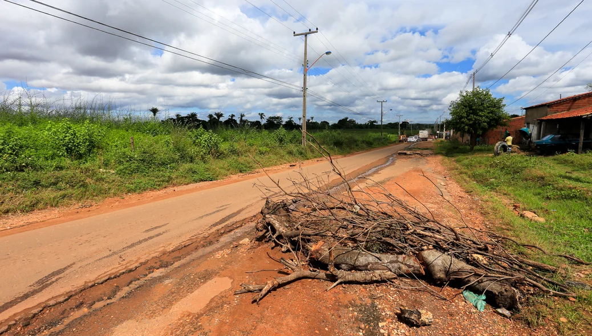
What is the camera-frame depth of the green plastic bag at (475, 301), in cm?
321.3
